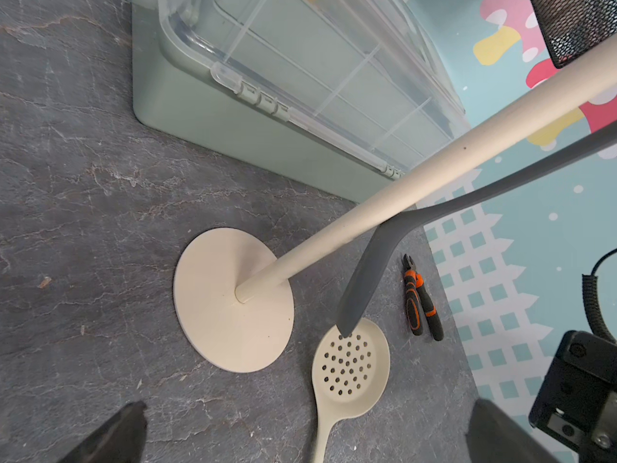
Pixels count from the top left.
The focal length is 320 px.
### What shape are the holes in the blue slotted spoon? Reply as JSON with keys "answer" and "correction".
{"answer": "round", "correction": "the spoon is cream, not blue"}

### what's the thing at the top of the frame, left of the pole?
It's a grey-green storage bin with a clear latched lid.

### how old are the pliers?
Can't tell from a photo.

### depth from camera for the cream skimmer @ (350, 364)
Use mm. Format: JSON
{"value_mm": 369}

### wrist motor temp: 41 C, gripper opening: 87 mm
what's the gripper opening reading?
87 mm

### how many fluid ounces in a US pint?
There are 16 fluid ounces in a US pint.

### Please determine how far apart the surface at (482, 259) and the cream skimmer @ (350, 364) are. Use mm. Format: JSON
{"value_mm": 530}

